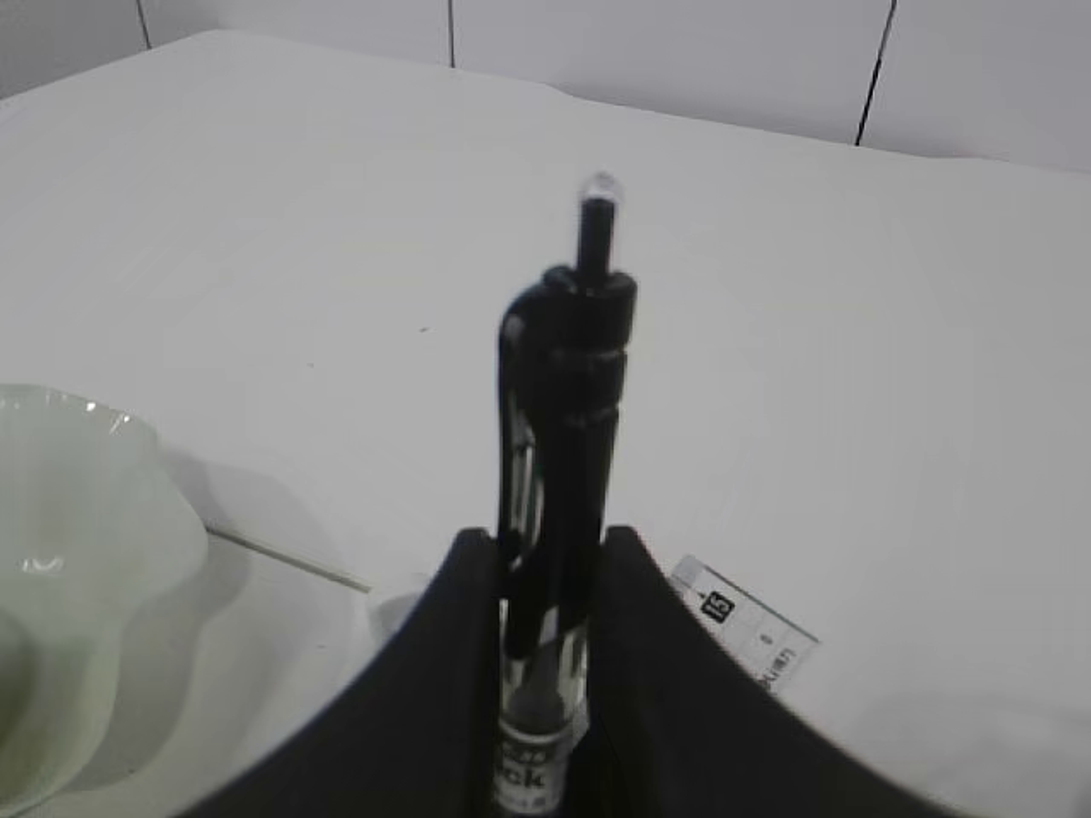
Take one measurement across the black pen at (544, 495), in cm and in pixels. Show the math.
True size ≈ 1.4 cm
Edge pixels: (500, 490), (605, 503)
Size in pixels = √((605 - 500)² + (503 - 490)²) = 106 px
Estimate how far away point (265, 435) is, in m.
0.398
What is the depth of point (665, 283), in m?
0.520
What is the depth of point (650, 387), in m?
0.436
